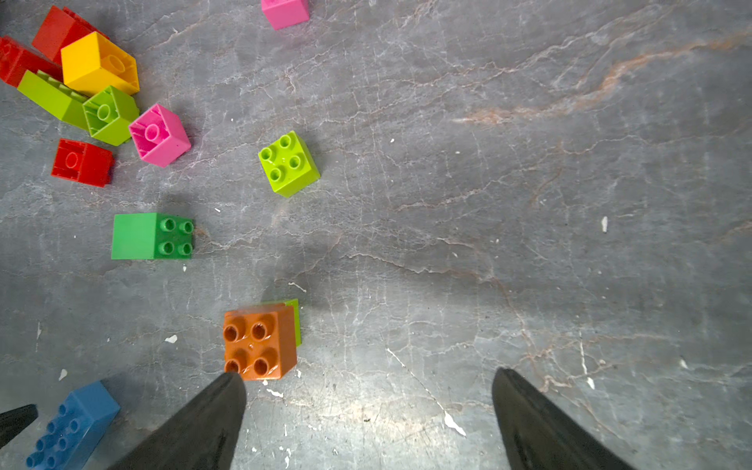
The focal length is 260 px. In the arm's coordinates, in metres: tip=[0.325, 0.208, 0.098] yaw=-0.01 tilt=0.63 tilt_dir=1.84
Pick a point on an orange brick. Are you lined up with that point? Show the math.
Orange brick: at (259, 342)
Where the gripper would land if lowered straight down: (395, 331)
Gap right in the picture ≈ -0.062 m
Gap up in the picture ≈ 0.004 m
Picture right, in the arm's axes = (cos(yaw), sin(yaw)) = (cos(-0.01), sin(-0.01)) = (1.000, -0.010)
Picture up, in the arm's axes = (-sin(yaw), cos(yaw)) = (0.010, 1.000)
Move = gap right × picture right + gap up × picture up = -0.062 × (1.000, -0.010) + 0.004 × (0.010, 1.000) = (-0.062, 0.005) m
Target = tip + move = (0.325, 0.208) + (-0.062, 0.005) = (0.263, 0.213) m
Length of the move = √((-0.062)² + 0.005²) = 0.062 m
Lined up (within 0.02 m)? 0.062 ≥ 0.02, so no
